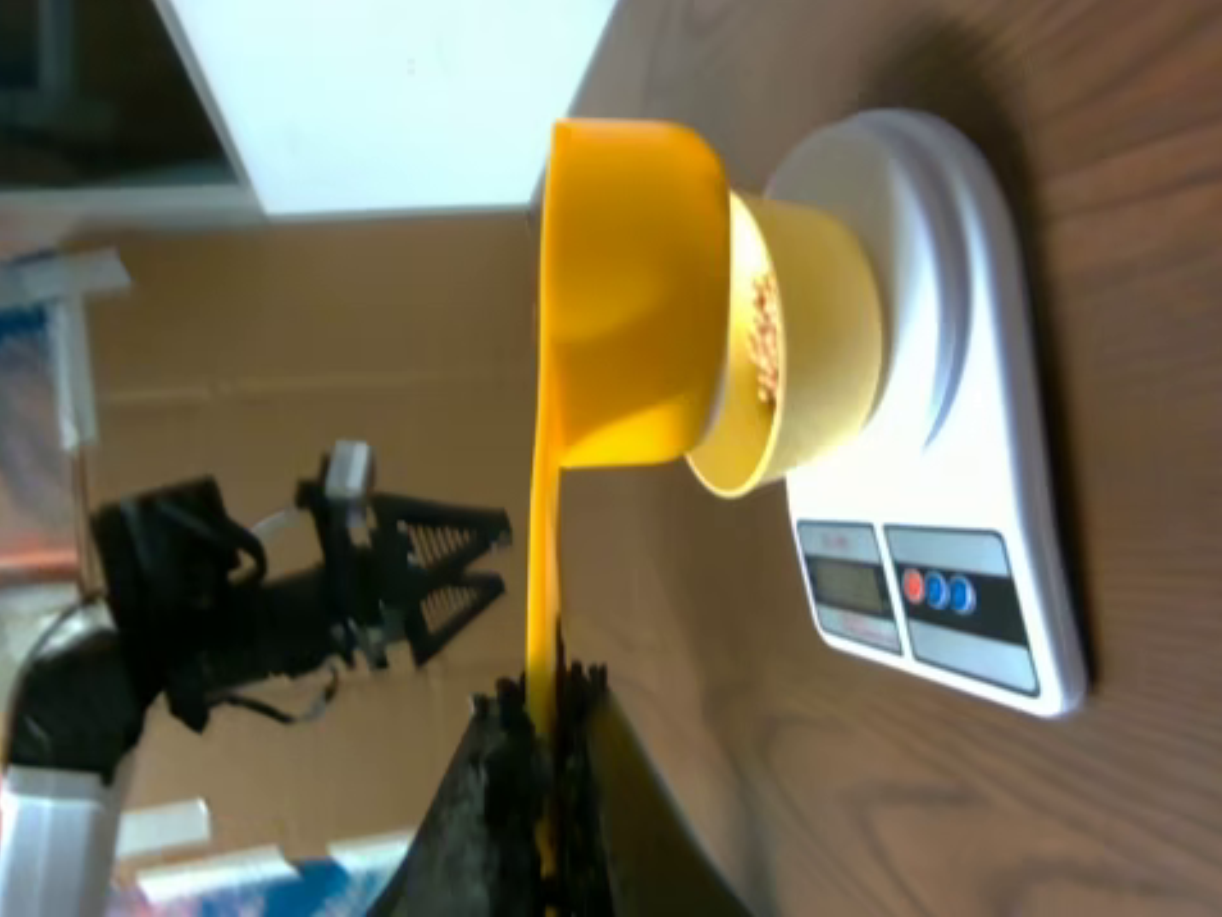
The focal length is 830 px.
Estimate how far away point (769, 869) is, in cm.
52.5
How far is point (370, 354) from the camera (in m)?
1.097
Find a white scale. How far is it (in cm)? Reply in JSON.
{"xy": [926, 505], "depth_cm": 30.0}
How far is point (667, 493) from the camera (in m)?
0.660
